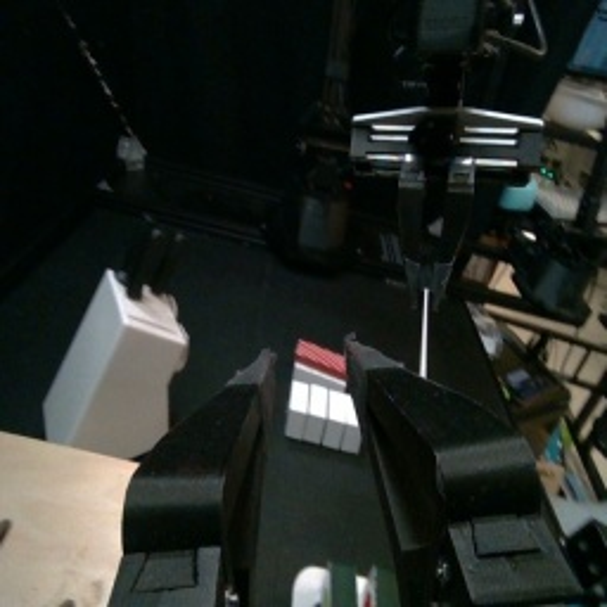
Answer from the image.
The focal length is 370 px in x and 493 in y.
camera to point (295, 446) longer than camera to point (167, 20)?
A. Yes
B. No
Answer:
B
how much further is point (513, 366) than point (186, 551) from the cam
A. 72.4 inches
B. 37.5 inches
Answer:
B
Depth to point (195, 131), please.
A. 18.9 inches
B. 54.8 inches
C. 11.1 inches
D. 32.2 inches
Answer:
D
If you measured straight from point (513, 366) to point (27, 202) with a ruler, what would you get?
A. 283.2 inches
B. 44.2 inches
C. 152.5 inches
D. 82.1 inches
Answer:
B
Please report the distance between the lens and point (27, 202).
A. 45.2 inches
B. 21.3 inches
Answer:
B
